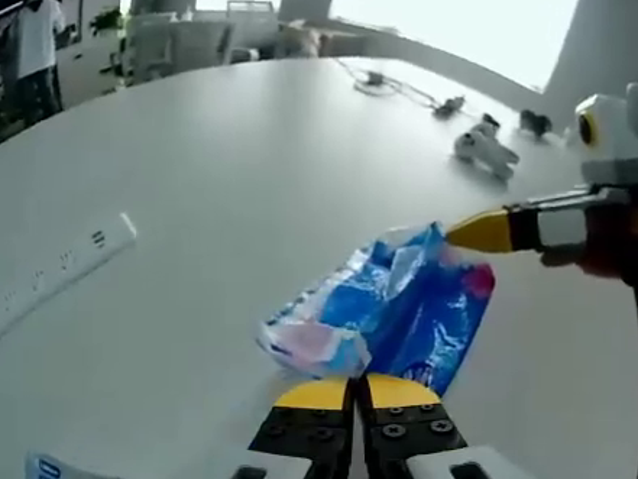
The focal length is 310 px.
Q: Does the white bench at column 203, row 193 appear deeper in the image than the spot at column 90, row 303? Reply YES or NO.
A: YES.
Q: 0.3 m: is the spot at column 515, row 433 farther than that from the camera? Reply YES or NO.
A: NO.
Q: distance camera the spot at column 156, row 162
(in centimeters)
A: 36.9 cm.
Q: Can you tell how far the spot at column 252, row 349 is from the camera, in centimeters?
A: 21.0 cm.
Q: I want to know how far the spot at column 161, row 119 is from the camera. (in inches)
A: 18.7 in.
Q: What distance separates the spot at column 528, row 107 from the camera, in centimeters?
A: 143.4 cm.
